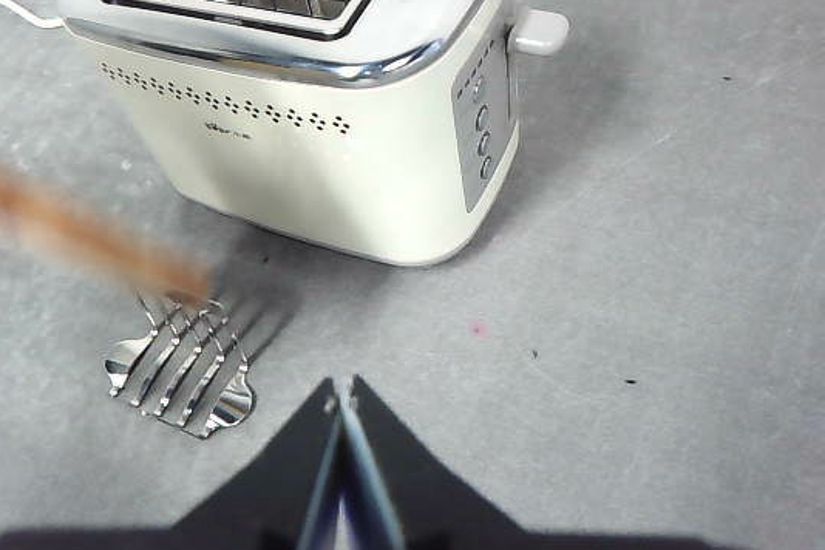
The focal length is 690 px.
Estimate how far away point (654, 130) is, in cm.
47.8
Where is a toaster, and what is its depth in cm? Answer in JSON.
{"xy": [308, 53], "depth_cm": 32.2}
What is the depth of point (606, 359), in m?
0.400
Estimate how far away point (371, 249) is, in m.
0.440
